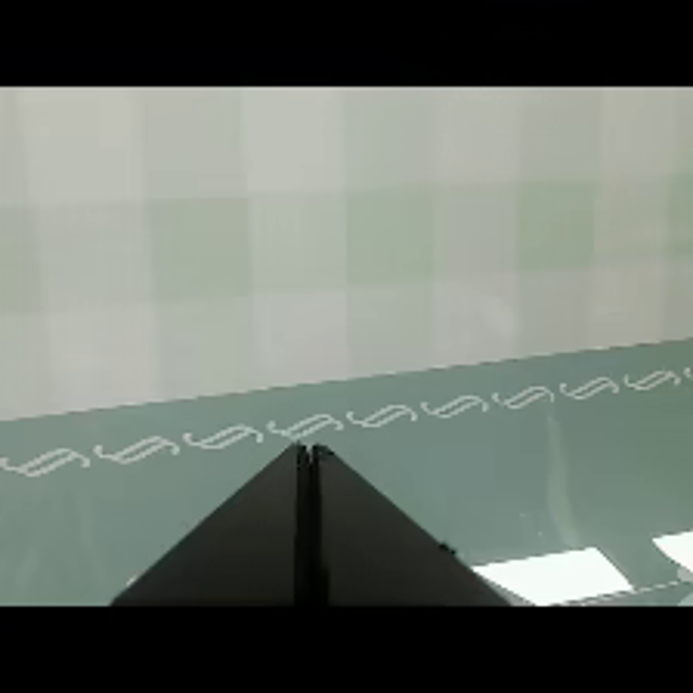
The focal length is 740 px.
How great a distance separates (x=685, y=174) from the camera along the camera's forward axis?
0.341 meters

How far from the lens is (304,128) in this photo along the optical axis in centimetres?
28.8

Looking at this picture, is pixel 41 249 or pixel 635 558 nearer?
pixel 41 249

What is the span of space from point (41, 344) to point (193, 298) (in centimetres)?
5.9

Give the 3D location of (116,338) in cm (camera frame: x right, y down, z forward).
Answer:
(-7.9, -0.8, 28.5)

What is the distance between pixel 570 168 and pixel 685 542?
20.7cm

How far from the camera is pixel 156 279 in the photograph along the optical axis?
28.5 centimetres

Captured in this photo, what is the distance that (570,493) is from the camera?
362 mm

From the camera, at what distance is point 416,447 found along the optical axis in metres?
0.332

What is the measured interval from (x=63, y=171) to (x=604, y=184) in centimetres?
22.8

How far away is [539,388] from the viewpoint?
34.4cm

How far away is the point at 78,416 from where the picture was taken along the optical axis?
0.288 m

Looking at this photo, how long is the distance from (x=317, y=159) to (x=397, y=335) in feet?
0.265

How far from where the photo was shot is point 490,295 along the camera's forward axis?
326 mm

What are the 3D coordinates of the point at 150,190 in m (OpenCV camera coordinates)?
(-0.064, -0.063, 0.277)

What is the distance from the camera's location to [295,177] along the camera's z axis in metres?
0.291

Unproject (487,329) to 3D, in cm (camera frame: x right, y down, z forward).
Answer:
(7.3, -1.3, 32.9)

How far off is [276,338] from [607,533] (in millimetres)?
201

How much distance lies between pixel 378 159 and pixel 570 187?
90 millimetres
